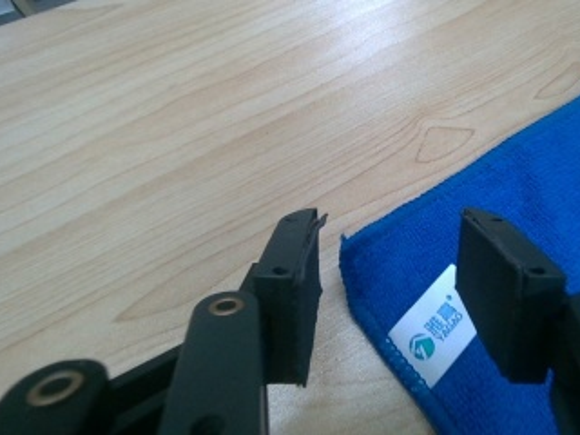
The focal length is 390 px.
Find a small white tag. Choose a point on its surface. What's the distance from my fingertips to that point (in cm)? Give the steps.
Where the fingertips would meet: pixel (382, 243), depth ≈ 11.4 cm
Small white tag: pixel (432, 334), depth ≈ 13.2 cm
Forward = object depth - fingertip depth = 13.2 - 11.4 = 1.8 cm
Right of the fingertips ≈ 1.8 cm
Down from the fingertips ≈ 3.2 cm
Distance = sqrt(forward^2 + right^2 + down^2) = sqrt(1.8^2 + 1.8^2 + 3.2^2) = 4.1 cm
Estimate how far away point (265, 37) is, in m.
0.201
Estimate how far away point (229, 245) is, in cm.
14.7
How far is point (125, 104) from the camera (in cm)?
17.9
